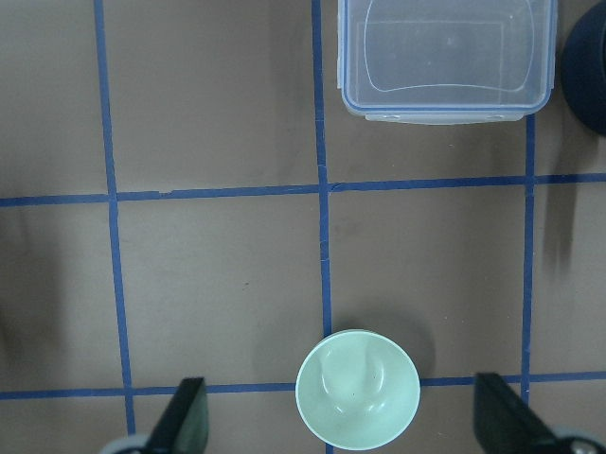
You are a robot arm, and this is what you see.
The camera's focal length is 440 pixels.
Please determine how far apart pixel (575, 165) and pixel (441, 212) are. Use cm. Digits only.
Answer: 16.0
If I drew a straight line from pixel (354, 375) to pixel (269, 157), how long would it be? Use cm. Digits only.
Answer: 27.8
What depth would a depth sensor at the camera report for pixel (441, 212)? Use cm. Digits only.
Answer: 50.8
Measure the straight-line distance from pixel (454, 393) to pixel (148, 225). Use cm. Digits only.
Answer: 41.7
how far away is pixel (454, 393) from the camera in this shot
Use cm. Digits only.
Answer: 53.2
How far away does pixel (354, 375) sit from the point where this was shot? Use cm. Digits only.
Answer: 52.9
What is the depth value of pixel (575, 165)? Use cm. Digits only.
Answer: 50.0
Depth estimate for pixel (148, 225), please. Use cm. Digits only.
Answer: 51.4
